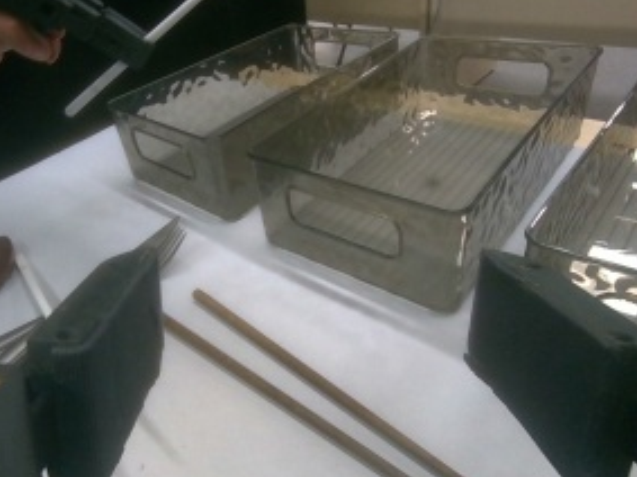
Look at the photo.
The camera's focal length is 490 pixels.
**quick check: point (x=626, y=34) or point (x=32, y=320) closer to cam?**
Point (x=32, y=320)

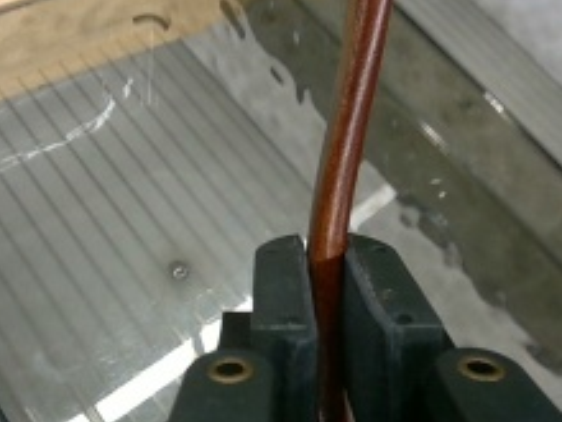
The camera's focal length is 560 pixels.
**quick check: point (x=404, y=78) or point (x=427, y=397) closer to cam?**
Point (x=427, y=397)

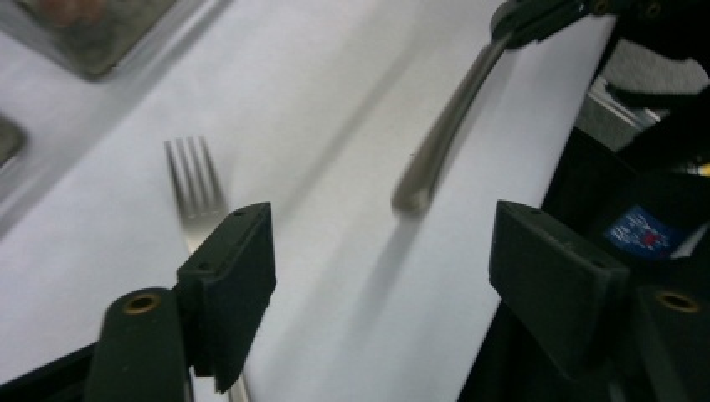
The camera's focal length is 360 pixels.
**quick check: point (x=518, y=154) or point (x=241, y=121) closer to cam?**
Point (x=241, y=121)

